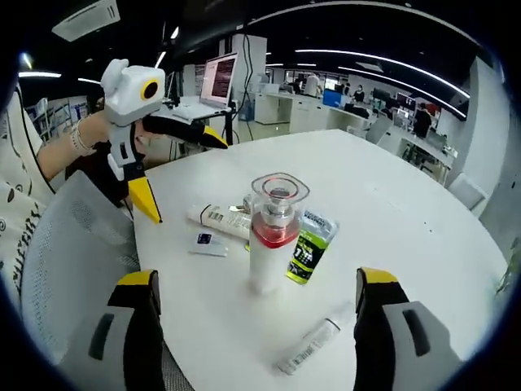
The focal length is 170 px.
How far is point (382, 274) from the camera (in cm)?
7.7
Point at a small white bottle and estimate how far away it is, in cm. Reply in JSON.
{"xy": [328, 327], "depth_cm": 14.5}
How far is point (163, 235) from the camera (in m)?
0.284
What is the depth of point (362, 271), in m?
0.091
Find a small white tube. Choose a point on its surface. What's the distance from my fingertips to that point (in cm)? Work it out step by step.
Where the fingertips would meet: pixel (272, 266), depth ≈ 12.8 cm
Small white tube: pixel (234, 223), depth ≈ 28.5 cm
Ahead = object depth - fingertip depth = 28.5 - 12.8 = 15.7 cm
Right of the fingertips ≈ -5.2 cm
Down from the fingertips ≈ -0.9 cm
Straight-line distance = sqrt(ahead^2 + right^2 + down^2) = sqrt(15.7^2 + (-5.2)^2 + (-0.9)^2) = 16.6 cm
